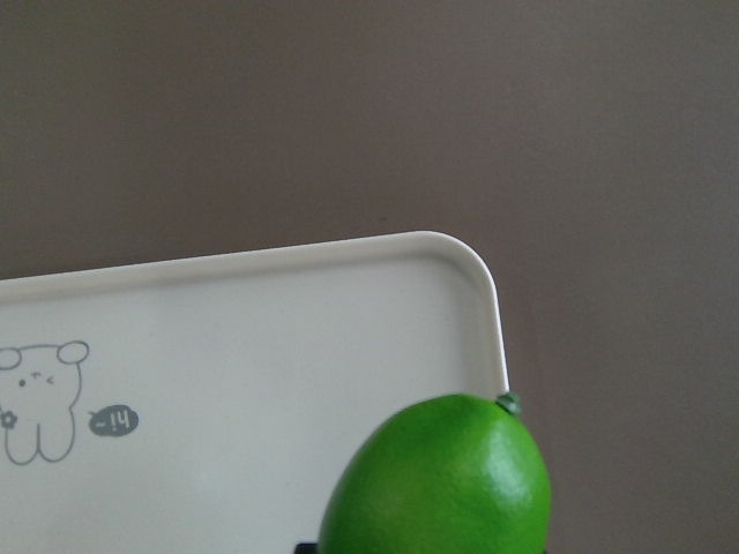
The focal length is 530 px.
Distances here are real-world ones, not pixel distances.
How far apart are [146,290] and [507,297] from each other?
0.189 m

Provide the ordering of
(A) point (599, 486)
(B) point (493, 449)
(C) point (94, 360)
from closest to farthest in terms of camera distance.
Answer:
(B) point (493, 449) → (A) point (599, 486) → (C) point (94, 360)

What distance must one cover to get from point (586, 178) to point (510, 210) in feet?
0.129

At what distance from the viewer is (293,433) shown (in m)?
0.264

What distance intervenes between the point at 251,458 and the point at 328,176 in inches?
5.89

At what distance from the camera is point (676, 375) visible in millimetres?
242

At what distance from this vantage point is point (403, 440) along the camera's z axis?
11.9cm

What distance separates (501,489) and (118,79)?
310mm

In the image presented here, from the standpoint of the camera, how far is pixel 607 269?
0.254 meters

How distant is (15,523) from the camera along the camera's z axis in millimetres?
279

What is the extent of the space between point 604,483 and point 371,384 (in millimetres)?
114

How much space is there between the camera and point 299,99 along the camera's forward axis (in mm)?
292

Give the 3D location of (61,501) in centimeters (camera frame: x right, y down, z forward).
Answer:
(-16.1, 11.8, 27.7)

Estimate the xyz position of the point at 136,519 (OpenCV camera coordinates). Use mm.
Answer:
(-118, 124, 270)

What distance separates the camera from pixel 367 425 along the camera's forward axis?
259 mm

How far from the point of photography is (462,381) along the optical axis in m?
0.255

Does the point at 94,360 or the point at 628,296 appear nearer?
the point at 628,296

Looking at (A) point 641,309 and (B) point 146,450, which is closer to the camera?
(A) point 641,309

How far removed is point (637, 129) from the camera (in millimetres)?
261

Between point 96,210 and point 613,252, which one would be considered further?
point 96,210

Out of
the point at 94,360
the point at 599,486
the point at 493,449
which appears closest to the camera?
the point at 493,449

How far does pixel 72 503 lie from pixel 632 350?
290 mm

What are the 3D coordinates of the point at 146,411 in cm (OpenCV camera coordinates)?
(-11.7, 7.1, 27.8)
